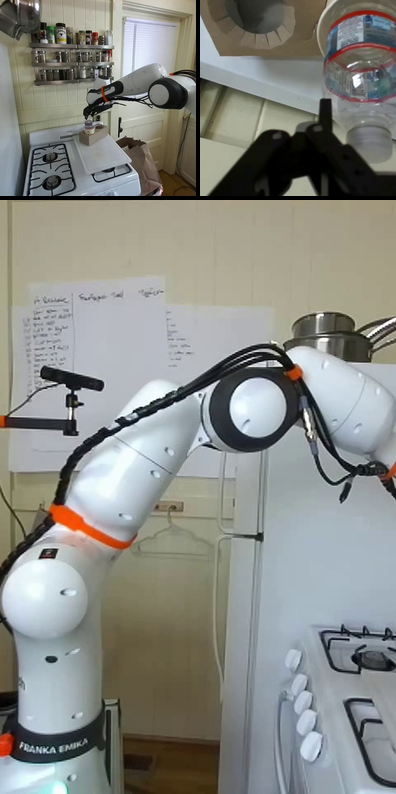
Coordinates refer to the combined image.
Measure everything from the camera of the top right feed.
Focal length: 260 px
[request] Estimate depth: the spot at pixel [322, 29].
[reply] Roughly 21.7 cm from the viewpoint.
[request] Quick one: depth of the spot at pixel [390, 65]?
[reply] The depth is 16.3 cm.
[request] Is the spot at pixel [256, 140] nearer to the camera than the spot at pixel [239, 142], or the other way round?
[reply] That would be the spot at pixel [256, 140].
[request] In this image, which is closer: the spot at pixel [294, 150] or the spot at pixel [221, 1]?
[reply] Pretty sure it's the spot at pixel [294, 150].
